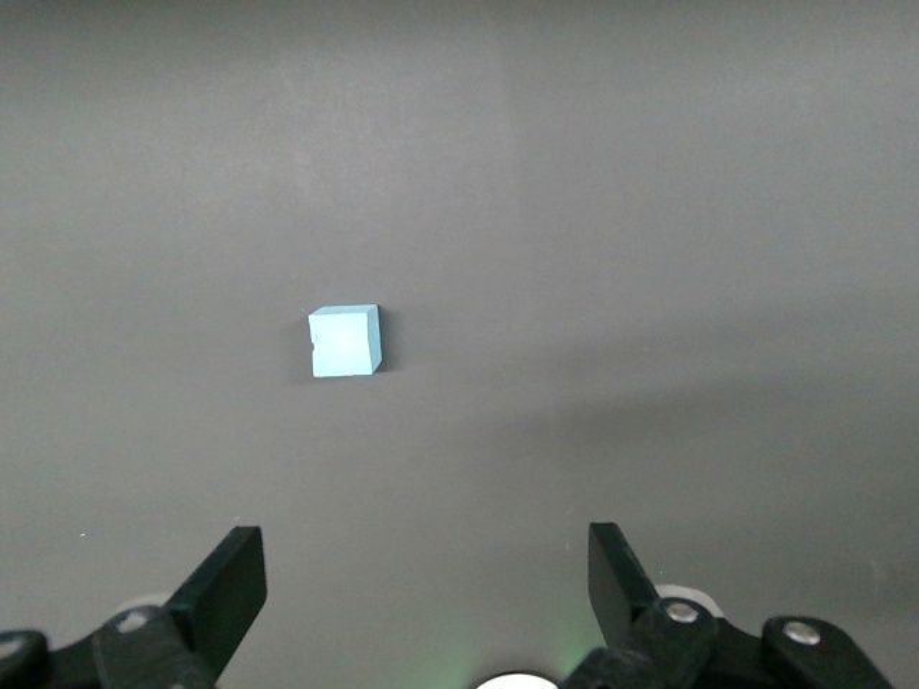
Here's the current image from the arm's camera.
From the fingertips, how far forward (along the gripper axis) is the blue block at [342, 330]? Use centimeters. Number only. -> 37.7
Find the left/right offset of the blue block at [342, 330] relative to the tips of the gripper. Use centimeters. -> 10.7 left
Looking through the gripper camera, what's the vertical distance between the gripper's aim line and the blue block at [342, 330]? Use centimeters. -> 4.8 up
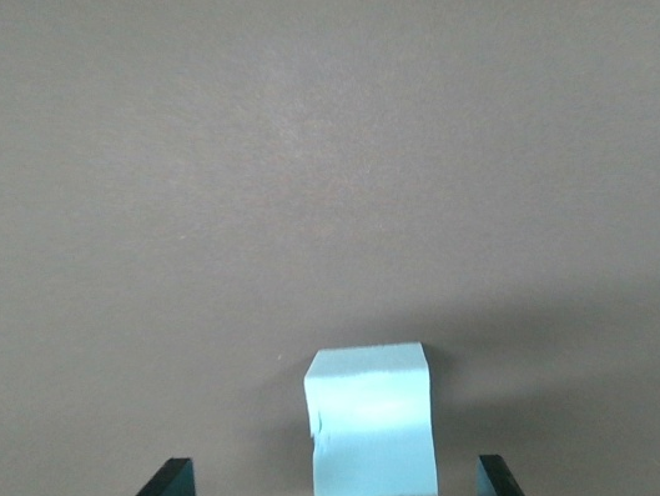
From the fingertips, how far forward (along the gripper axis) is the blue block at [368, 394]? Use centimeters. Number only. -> 4.7
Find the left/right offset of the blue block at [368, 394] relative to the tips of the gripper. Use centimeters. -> 1.0 right
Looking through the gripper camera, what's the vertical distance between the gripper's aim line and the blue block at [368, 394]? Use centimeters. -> 2.0 up
